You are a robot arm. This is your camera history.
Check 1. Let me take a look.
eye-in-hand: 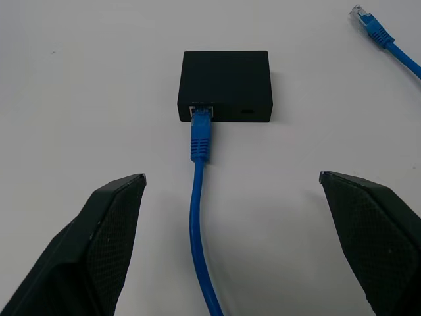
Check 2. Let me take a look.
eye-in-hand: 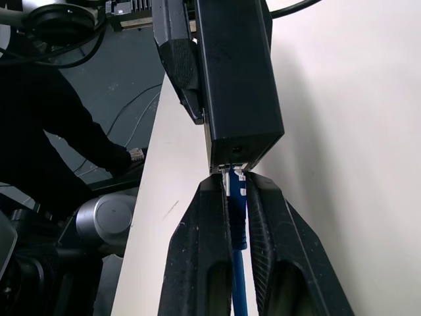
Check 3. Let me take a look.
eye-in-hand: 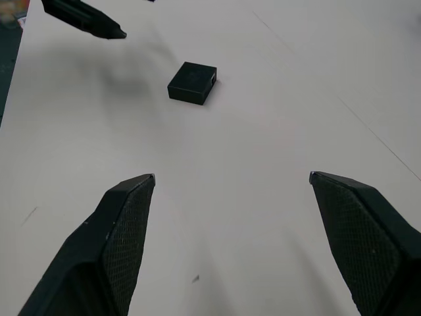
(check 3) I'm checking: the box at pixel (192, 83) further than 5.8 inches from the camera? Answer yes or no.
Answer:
Yes
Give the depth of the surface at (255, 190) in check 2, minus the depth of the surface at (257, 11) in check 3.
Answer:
-14.2 inches
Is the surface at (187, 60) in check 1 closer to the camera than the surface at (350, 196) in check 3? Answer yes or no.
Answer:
No
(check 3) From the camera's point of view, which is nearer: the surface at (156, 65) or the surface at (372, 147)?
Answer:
The surface at (372, 147)
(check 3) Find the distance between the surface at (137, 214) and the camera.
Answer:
About 3.2 inches
